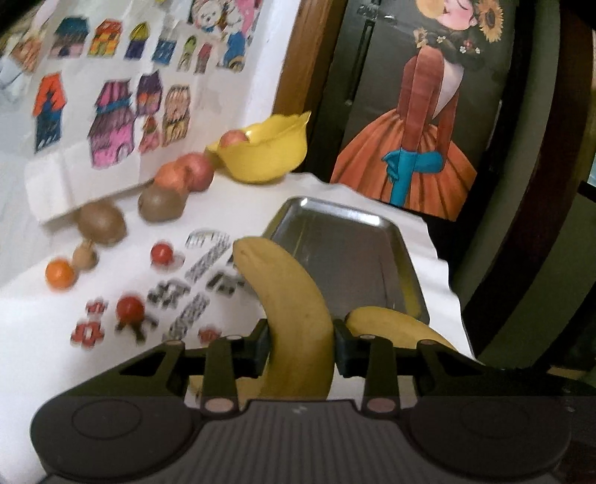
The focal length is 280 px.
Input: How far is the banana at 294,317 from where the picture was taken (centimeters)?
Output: About 13.9 cm.
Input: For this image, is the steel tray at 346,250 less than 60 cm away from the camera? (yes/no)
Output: Yes.
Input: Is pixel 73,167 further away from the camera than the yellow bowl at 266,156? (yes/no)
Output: No.
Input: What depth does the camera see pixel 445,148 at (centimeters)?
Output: About 88.2 cm.
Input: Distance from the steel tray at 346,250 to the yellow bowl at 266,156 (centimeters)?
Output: About 22.8 cm.
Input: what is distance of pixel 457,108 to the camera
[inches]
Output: About 31.3 in.
